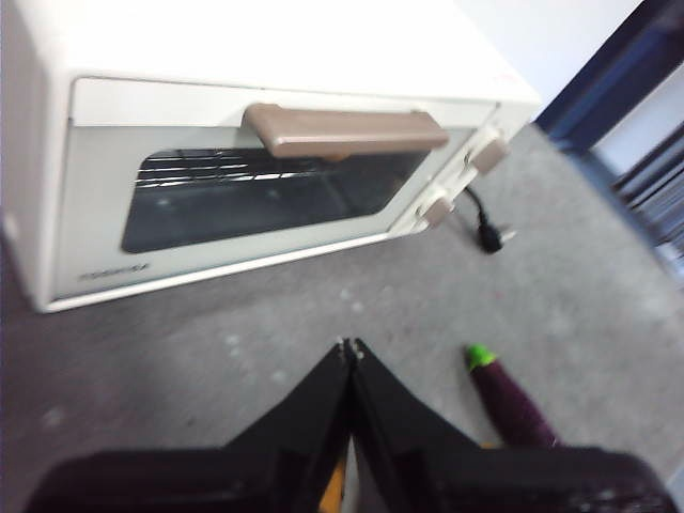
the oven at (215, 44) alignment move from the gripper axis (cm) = left by 6 / up by 8
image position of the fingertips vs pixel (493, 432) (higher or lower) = higher
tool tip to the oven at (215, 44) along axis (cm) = 14
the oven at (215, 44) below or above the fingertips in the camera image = above
